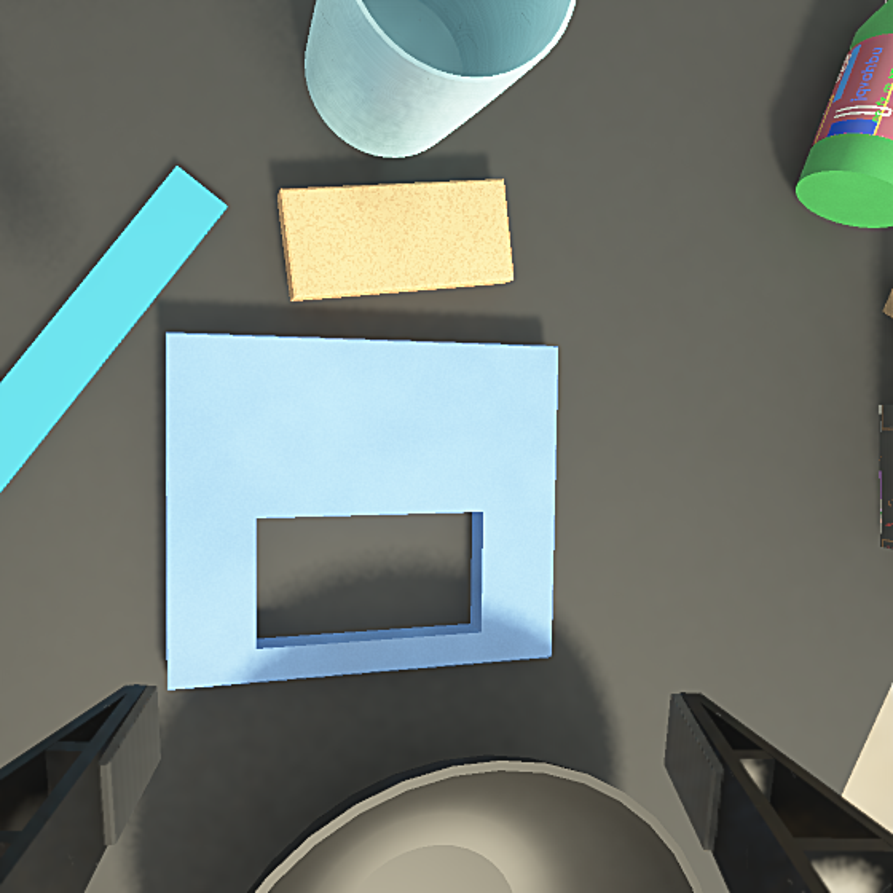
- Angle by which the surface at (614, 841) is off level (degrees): 54
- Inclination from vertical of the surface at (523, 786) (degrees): 42
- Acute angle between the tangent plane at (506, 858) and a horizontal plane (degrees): 8
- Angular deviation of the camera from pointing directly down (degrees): 18
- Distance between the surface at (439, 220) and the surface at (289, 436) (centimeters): 8.7
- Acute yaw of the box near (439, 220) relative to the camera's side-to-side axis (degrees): 7
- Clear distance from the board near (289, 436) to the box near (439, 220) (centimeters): 1.2
